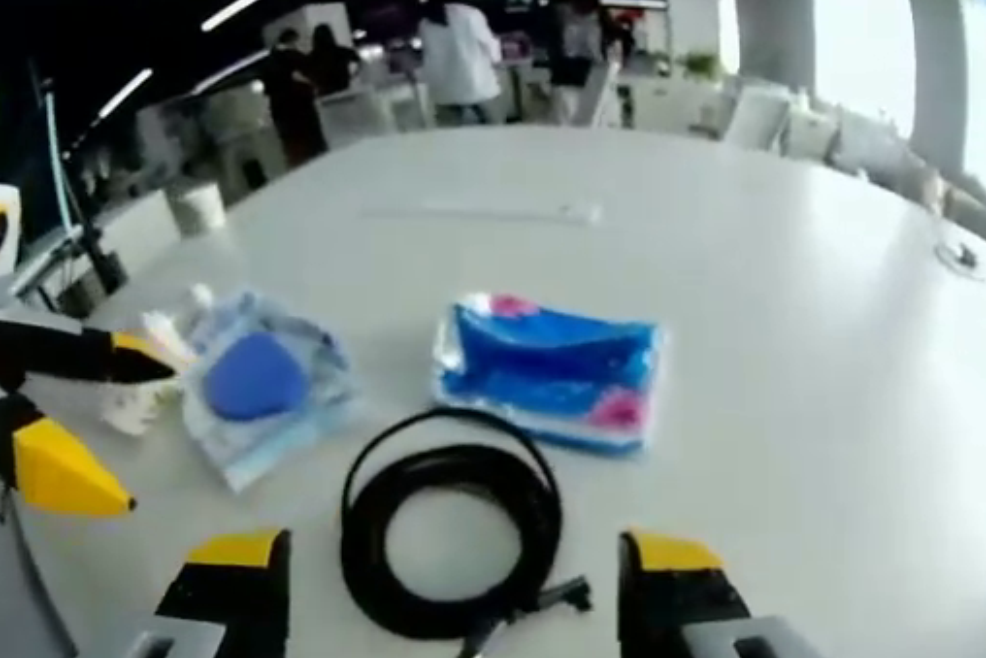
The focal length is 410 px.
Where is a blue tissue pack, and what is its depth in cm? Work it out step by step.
Location: (569, 377)
Opposite edges: (436, 350), (653, 393)
Apparent span = √((653 − 436)² + (393 − 350)²) = 221 px
Real span ≈ 13.6 cm
Distance = focal length × real span ÷ apparent span = 410 × 13.6 ÷ 221 = 25.2 cm
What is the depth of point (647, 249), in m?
0.37
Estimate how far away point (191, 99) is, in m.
3.48
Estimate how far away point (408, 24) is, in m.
2.68
